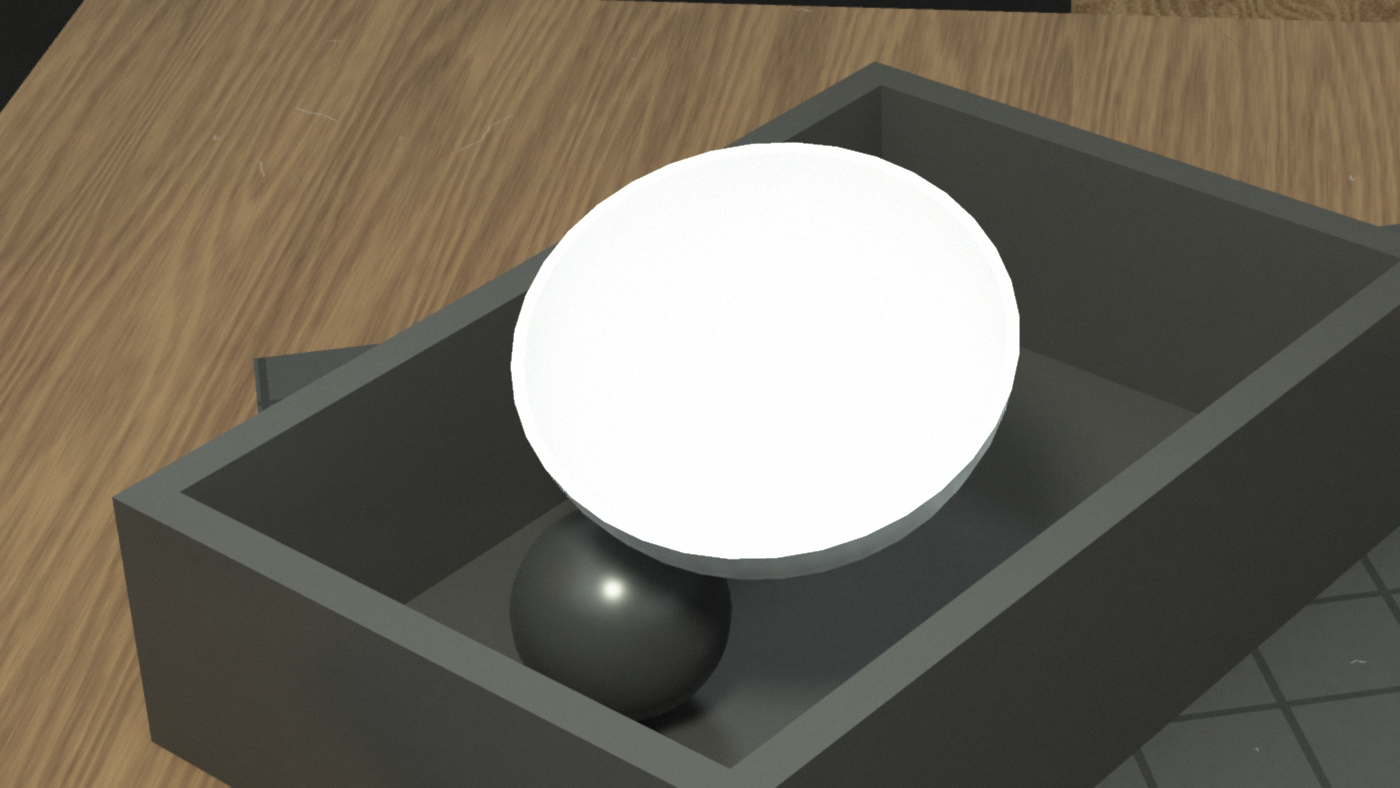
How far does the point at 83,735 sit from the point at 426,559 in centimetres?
10.3

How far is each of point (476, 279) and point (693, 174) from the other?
0.721 feet

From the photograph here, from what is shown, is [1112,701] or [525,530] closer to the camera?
[1112,701]

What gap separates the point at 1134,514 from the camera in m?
0.771

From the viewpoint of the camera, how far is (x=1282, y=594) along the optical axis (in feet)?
2.785

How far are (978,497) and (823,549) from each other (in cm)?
16.3

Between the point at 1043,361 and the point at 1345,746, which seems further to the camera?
the point at 1043,361

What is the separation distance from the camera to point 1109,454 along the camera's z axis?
3.030ft

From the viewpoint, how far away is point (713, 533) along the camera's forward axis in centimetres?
80.7

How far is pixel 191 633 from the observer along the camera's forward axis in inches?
31.34

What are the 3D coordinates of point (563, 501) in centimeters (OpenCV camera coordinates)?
(-3.8, 3.0, 91.4)

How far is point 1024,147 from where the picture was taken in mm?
941

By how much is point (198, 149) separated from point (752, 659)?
1.187 feet

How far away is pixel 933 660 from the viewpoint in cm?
72.3

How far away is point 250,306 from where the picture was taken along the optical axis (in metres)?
1.023

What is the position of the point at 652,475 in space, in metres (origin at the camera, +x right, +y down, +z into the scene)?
(-0.012, 0.021, 0.818)

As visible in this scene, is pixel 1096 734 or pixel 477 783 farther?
pixel 1096 734
